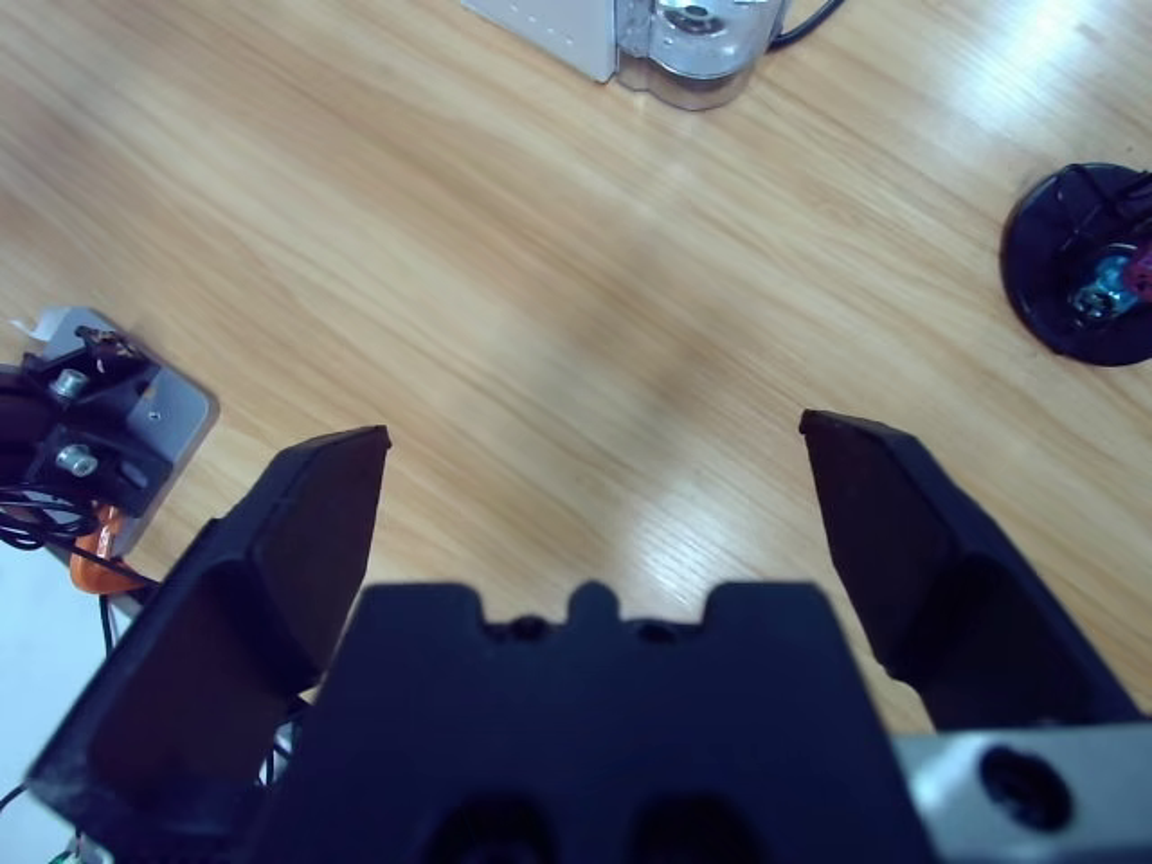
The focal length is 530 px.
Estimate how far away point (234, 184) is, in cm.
30.9
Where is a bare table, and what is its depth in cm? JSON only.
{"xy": [506, 252], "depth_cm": 30.1}
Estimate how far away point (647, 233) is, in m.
0.297
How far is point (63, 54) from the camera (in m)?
0.318
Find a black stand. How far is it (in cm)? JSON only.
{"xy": [1084, 269], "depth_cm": 26.0}
